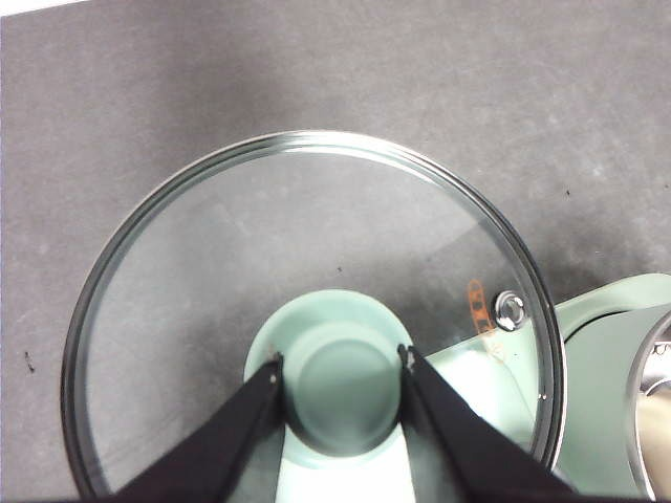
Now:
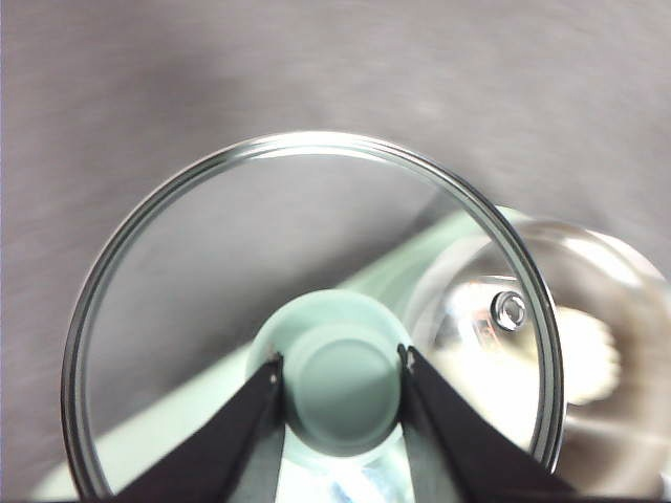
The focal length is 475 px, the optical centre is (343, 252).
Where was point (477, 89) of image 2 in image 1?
[648, 162]
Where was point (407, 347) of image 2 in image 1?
on the gripper
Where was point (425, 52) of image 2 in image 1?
[604, 120]
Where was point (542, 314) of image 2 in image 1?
moved
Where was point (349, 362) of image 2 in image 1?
moved
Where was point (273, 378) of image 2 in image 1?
on the gripper
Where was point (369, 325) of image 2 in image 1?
moved
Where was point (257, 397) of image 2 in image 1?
on the gripper
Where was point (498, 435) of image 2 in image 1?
on the gripper
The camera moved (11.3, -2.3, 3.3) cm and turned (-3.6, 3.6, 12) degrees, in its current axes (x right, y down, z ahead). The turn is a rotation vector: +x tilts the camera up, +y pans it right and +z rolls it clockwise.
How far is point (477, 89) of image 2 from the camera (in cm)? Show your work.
Same point in image 1: (648, 162)
Lens distortion: small
With the camera's turn undone = (648, 162) rotated by (3.6, -3.6, -12) degrees = (585, 77)
Parallax in x = 585 - 477 = 108 px
Pixels from centre = 585 - 343 = 242 px
Depth = (focal length * move right - pixels from centre * move ahead) / parallax = (475 * 11.3 - 242 * 3.3) / 108 = (5367.5 - 798.6) / 108 = 4568.9 / 108 = 42.3 cm
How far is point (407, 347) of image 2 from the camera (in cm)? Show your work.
Same point in image 1: it moves with the camera, so can't triangulate
Depth by eye: about 11.9 cm
